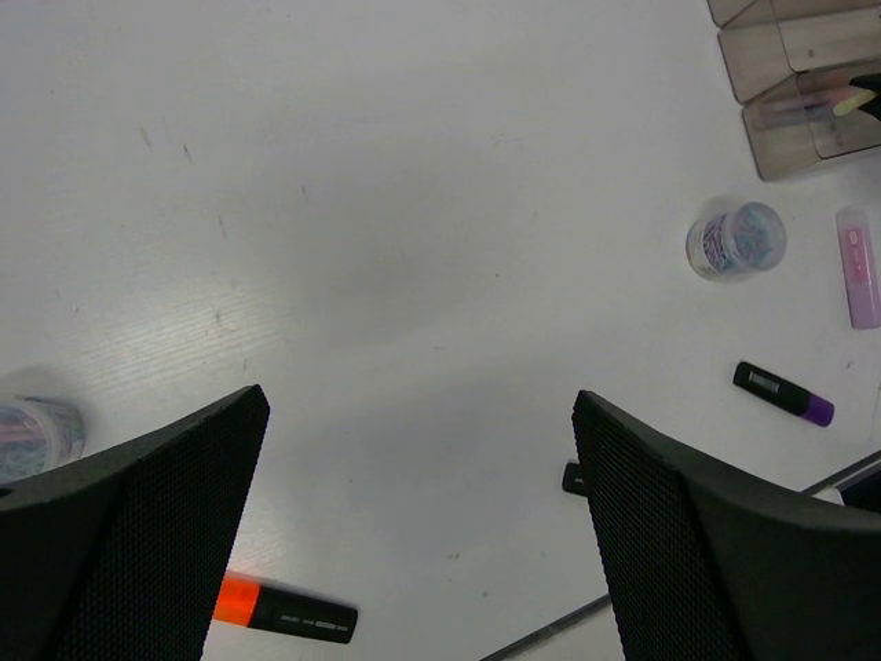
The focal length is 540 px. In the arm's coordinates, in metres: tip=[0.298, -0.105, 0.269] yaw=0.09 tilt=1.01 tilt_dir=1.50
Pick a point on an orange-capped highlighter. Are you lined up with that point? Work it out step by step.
Orange-capped highlighter: pixel (252, 605)
Going straight down, the gripper lands at: (343, 394)
Offset right in the image ≈ -0.058 m
Offset up in the image ≈ -0.141 m
Image right, in the arm's axes = (cos(yaw), sin(yaw)) = (cos(0.09), sin(0.09)) = (0.996, 0.090)
Image up, in the arm's axes = (-sin(yaw), cos(yaw)) = (-0.090, 0.996)
Move = offset right · image right + offset up · image up = -0.058 · (0.996, 0.090) + (-0.141) · (-0.090, 0.996) = (-0.045, -0.146) m
Goal = tip + move = (0.298, -0.105) + (-0.045, -0.146) = (0.253, -0.251) m
Length of the move = √((-0.045)² + (-0.146)²) = 0.153 m
Lined up (within 0.02 m)? 0.153 ≥ 0.02, so no
